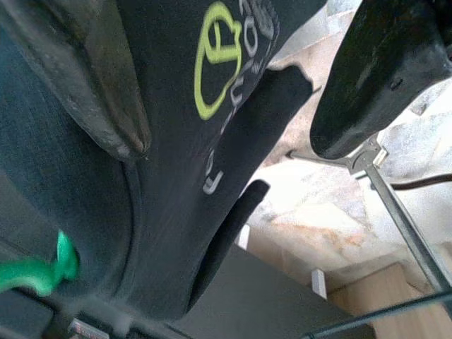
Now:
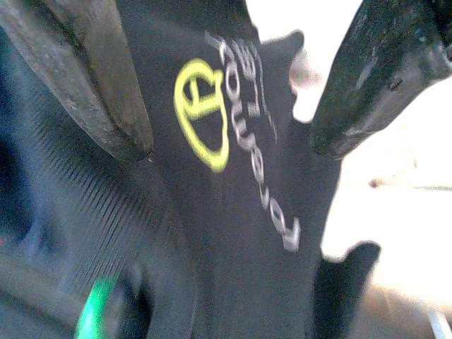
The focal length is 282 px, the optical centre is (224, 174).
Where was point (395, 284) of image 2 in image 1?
[293, 243]
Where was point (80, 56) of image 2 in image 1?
on the gripper
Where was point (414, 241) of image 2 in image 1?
[313, 208]
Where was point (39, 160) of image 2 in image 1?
out of view
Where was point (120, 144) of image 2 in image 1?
on the gripper
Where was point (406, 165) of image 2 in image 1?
hidden
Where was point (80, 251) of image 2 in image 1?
out of view
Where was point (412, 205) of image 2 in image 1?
[317, 176]
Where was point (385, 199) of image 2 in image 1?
[297, 167]
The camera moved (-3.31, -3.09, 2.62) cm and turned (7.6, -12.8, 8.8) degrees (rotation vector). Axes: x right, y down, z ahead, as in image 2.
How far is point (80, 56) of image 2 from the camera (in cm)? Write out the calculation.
Same point in image 1: it moves with the camera, so can't triangulate
Depth ≈ 5.8 cm
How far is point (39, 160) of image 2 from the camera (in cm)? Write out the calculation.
Same point in image 1: out of view, so can't triangulate
Depth ≈ 9.1 cm
